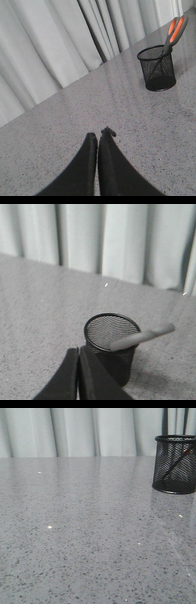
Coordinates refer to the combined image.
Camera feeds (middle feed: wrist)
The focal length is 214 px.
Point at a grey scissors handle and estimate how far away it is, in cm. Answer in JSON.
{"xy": [142, 337], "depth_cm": 23.3}
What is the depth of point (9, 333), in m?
0.465
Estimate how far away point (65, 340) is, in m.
0.449
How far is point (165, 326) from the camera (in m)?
0.255
